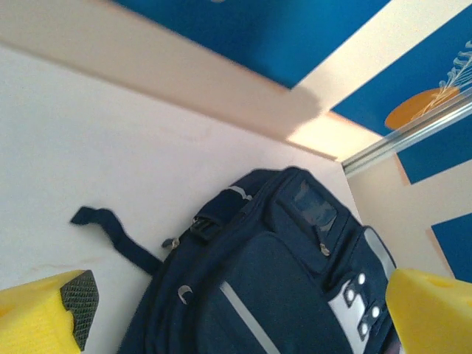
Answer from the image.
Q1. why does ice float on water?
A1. ice is less dense than liquid water because water expands when it freezes.

Q2. lateral offset of the backpack at pixel [280, 280] from the end effector's fingertips.
A2. Right: 1.9 inches.

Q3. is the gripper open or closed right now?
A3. it's open

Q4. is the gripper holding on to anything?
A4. no, it doesn't seem to be holding anything.

Q5. What's the depth to the backpack at pixel [280, 280]?
A5. 13.7 inches.

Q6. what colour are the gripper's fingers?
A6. mostly bright yellow

